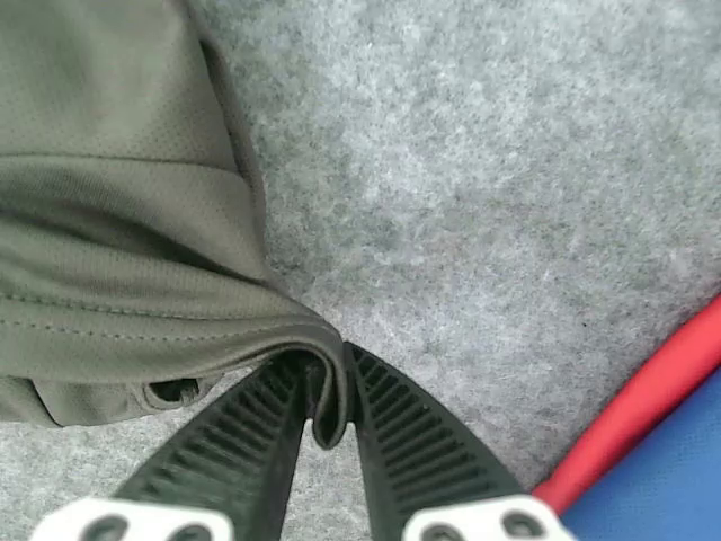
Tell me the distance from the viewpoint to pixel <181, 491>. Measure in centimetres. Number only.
8

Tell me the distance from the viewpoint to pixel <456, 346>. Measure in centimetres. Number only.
19

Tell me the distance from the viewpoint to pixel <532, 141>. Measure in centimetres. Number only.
16

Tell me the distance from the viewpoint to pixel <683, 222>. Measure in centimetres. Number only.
17

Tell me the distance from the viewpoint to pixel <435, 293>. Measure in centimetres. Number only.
18

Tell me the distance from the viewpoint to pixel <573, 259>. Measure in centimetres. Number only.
18

